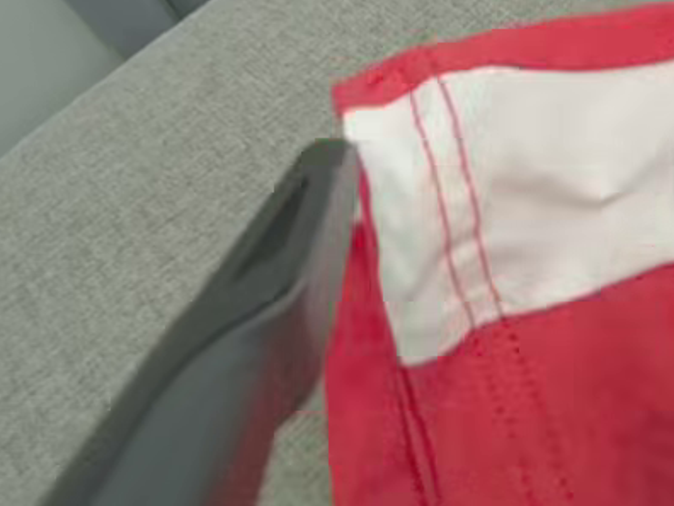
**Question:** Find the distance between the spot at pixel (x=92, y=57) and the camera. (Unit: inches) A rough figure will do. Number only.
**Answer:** 20

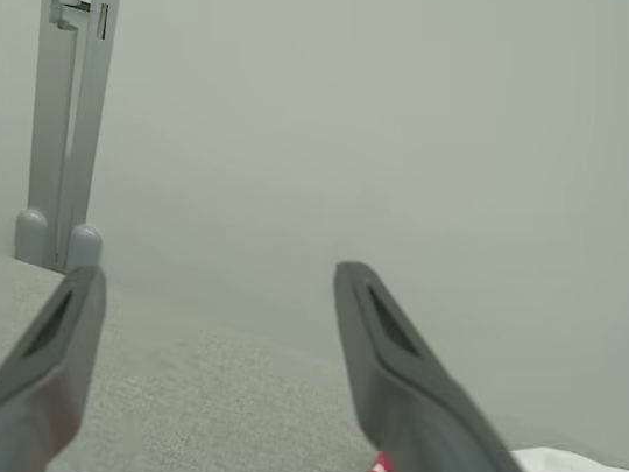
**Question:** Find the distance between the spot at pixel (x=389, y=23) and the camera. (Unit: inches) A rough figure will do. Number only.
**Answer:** 22

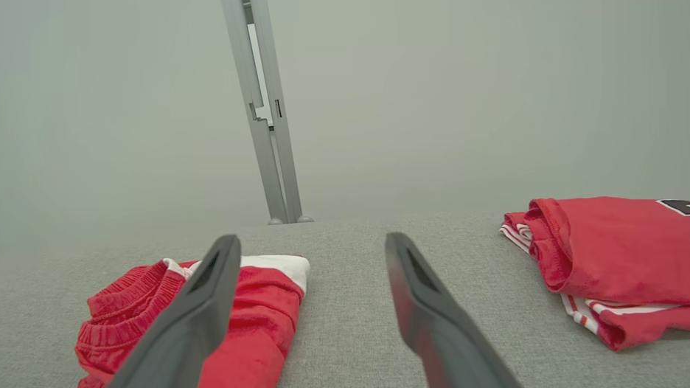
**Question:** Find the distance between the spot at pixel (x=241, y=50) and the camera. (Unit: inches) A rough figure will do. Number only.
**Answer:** 28

